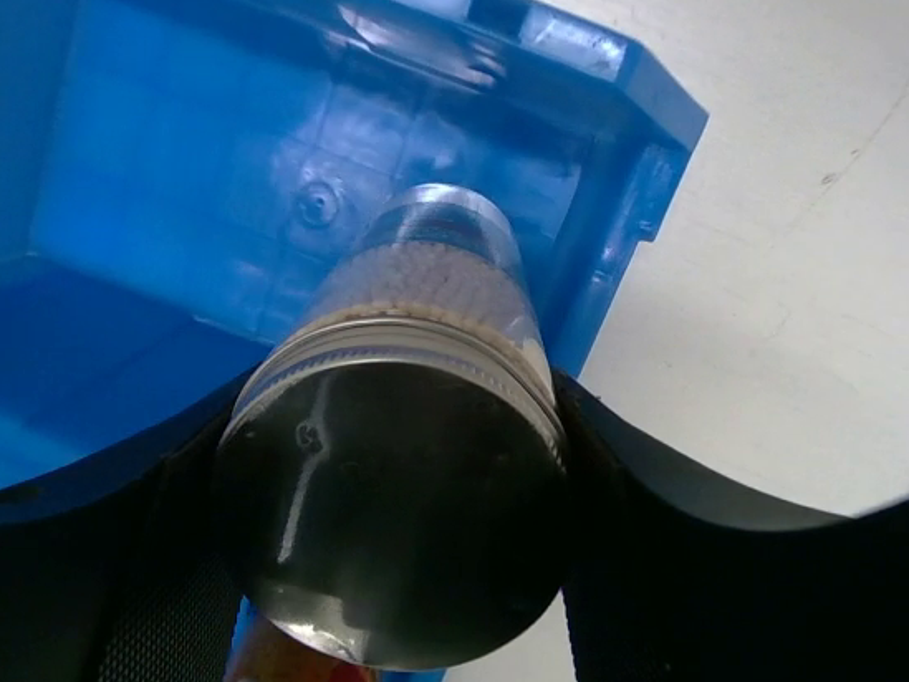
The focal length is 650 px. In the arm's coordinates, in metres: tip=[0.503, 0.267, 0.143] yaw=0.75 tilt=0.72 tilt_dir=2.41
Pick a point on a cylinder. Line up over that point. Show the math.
Cylinder: at (393, 480)
Going straight down, the gripper lands at: (408, 376)
Gap right in the picture ~ 0.006 m (as if seen from straight overhead; perspective puts the point's pixel left of the landing spot)
Gap up in the picture ~ 0.002 m
Picture right, in the arm's axes = (cos(yaw), sin(yaw)) = (cos(0.75), sin(0.75)) = (0.732, 0.682)
Picture up, in the arm's axes = (-sin(yaw), cos(yaw)) = (-0.682, 0.732)
Move = gap right * picture right + gap up * picture up = 0.006 * (0.732, 0.682) + 0.002 * (-0.682, 0.732) = (0.003, 0.006) m
Target = tip + move = (0.503, 0.267) + (0.003, 0.006) = (0.506, 0.273) m
Distance to move = sqrt(0.003**2 + 0.006**2) = 0.007 m
Lined up to begin with (within 0.02 m)? 0.007 < 0.02, so yes
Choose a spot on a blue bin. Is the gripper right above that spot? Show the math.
Blue bin: at (173, 95)
Going straight down, the gripper lands at: (408, 376)
Gap right in the picture ~ -0.110 m
Gap up in the picture ~ 0.080 m
Picture right, in the arm's axes = (cos(yaw), sin(yaw)) = (cos(0.75), sin(0.75)) = (0.732, 0.682)
Picture up, in the arm's axes = (-sin(yaw), cos(yaw)) = (-0.682, 0.732)
Move = gap right * picture right + gap up * picture up = -0.110 * (0.732, 0.682) + 0.080 * (-0.682, 0.732) = (-0.135, -0.016) m
Target = tip + move = (0.503, 0.267) + (-0.135, -0.016) = (0.368, 0.251) m
Distance to move = sqrt((-0.135)**2 + (-0.016)**2) = 0.136 m
Lined up (within 0.02 m)? 0.136 >= 0.02, so no
